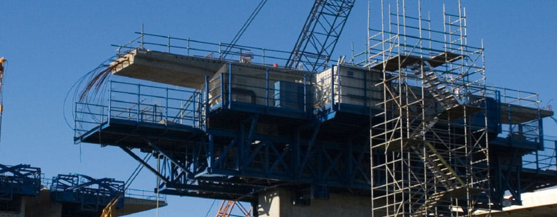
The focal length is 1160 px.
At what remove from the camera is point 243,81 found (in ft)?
152

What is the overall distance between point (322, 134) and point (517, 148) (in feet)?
28.9

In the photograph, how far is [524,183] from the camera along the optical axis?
52247 millimetres

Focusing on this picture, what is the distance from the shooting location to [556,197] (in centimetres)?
5879

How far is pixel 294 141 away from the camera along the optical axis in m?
46.8

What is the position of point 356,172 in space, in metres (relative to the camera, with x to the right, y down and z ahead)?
(3.17, 2.60, 47.65)

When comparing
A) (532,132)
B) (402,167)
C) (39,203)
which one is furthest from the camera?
(39,203)

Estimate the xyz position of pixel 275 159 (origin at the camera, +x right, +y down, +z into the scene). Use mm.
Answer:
(-133, 2059, 47119)

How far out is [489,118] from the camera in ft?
160

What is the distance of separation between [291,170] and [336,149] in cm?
268

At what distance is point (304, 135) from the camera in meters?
47.3

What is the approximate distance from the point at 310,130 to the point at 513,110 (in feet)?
36.6

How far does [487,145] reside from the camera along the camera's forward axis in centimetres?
4631

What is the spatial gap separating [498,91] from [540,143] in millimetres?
3506

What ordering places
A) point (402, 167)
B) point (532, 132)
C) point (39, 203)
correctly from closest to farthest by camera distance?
point (402, 167) < point (532, 132) < point (39, 203)

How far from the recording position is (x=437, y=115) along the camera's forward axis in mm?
44385

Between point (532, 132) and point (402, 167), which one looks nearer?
point (402, 167)

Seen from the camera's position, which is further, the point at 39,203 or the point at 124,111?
the point at 39,203

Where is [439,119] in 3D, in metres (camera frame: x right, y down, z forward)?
(6.19, 0.42, 45.40)

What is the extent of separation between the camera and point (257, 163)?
47.3 meters

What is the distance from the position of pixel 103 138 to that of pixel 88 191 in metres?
27.4

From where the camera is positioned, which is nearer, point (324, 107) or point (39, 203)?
point (324, 107)

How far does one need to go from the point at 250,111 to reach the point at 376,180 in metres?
6.50
